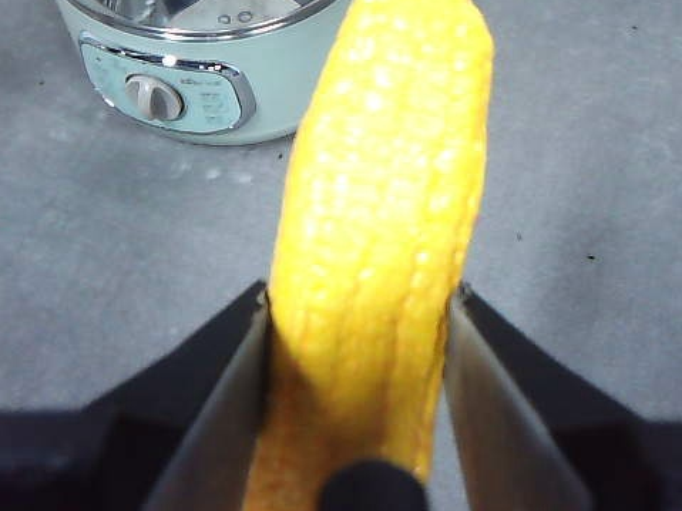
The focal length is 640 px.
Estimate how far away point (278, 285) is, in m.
0.115
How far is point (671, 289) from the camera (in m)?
0.461
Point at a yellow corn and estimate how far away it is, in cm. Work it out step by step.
Location: (383, 191)
Opposite edges: (280, 223), (464, 255)
Size in the image = sqrt((464 - 280)**2 + (255 - 223)**2) = 187 px
Physical size ~ 3.3 cm
Depth = focal length * physical size / size in the image = 640 * 3.3 / 187 = 11.3 cm
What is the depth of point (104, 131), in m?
0.516
